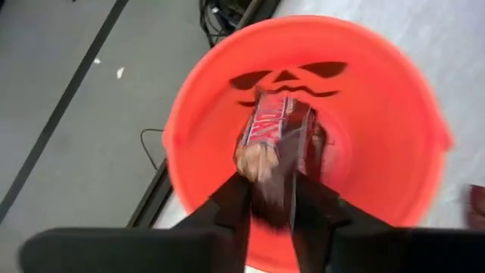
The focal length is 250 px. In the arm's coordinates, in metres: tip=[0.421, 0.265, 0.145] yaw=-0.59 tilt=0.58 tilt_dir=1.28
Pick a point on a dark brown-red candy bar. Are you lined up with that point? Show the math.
Dark brown-red candy bar: pixel (276, 133)
Going straight down, the gripper lands at: (267, 181)
Gap right in the picture ≈ 0.006 m
Gap up in the picture ≈ 0.017 m
Picture right, in the arm's axes = (cos(yaw), sin(yaw)) = (cos(-0.59), sin(-0.59)) = (0.831, -0.556)
Picture up, in the arm's axes = (-sin(yaw), cos(yaw)) = (0.556, 0.831)
Move = gap right · picture right + gap up · picture up = 0.006 · (0.831, -0.556) + 0.017 · (0.556, 0.831) = (0.014, 0.011) m
Target = tip + move = (0.421, 0.265) + (0.014, 0.011) = (0.435, 0.276) m
Distance to move = √(0.014² + 0.011²) = 0.018 m
Lined up (within 0.02 m)? 0.018 < 0.02, so yes
